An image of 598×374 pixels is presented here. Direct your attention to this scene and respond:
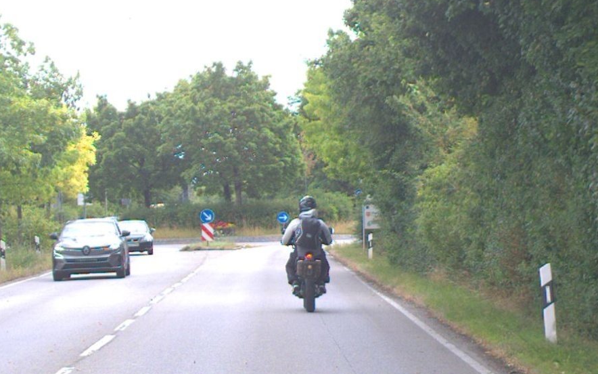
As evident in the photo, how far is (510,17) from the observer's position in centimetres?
2982

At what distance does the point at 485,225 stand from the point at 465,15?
36.8 feet

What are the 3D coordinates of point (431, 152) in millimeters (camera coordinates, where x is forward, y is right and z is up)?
(49944, 2861, 738)

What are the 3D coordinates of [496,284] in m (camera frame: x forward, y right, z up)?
(36.25, 3.10, -1.52)

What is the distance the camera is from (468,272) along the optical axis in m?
44.7

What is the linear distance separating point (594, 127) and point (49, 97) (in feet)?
140

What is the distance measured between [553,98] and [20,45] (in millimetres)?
41160

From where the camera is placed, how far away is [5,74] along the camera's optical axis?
6684cm

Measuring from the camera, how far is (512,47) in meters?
31.5

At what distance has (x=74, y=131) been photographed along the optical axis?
248ft

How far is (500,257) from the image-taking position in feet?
137

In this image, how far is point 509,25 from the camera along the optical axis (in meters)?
29.8

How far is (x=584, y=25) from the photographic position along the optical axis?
23632 mm

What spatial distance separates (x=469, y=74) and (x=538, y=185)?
6475 mm

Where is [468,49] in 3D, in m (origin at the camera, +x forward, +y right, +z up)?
(33.43, 2.43, 1.96)

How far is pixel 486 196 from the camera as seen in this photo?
131 ft
